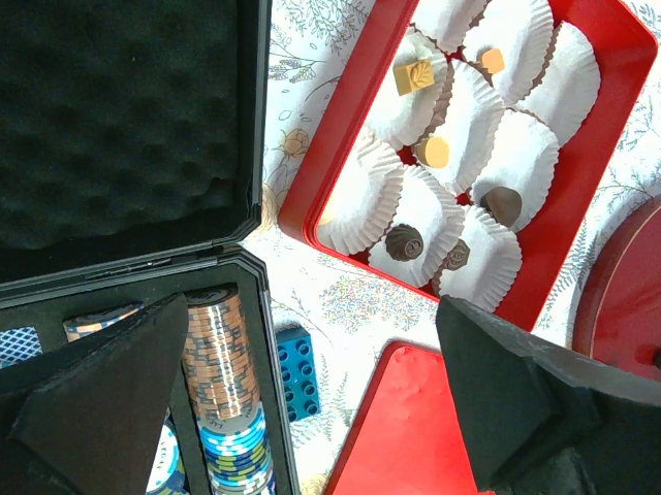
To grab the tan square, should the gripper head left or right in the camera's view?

right

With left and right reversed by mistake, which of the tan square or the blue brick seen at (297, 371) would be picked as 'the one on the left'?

the tan square

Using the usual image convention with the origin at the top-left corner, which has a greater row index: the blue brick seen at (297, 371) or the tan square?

the blue brick

